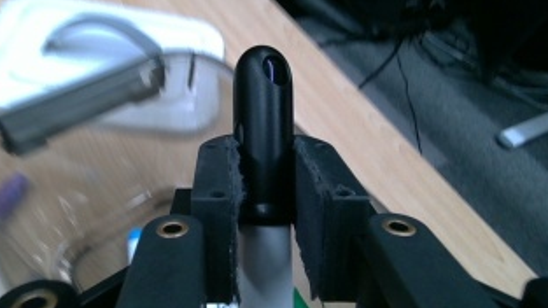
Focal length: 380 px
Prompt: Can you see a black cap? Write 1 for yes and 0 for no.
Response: 1

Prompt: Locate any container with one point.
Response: (37, 193)

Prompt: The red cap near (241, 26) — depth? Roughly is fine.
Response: Not in view

